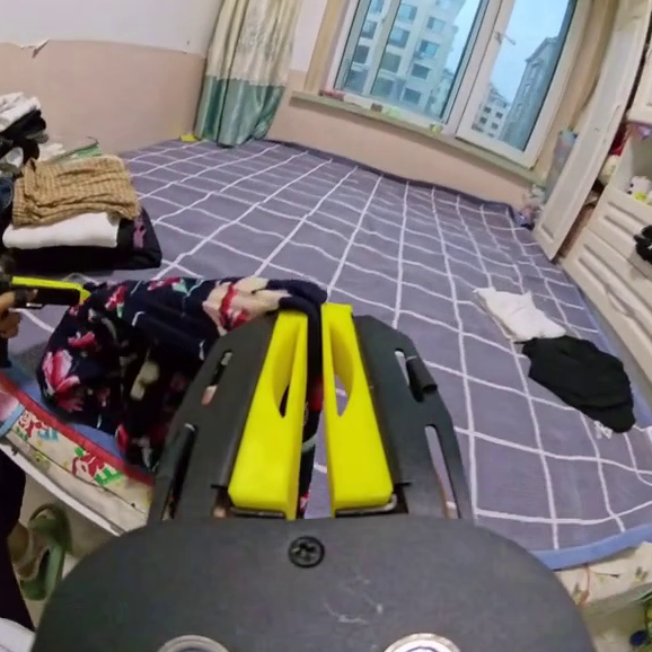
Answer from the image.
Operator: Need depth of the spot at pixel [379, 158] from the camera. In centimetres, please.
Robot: 207.8
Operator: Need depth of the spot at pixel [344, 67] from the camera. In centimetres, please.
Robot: 190.9
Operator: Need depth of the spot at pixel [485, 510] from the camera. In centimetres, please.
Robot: 50.1
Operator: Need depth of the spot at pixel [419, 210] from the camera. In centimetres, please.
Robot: 174.9
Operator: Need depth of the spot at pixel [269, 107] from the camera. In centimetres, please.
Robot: 193.8
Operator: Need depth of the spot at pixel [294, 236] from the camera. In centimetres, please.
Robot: 109.9
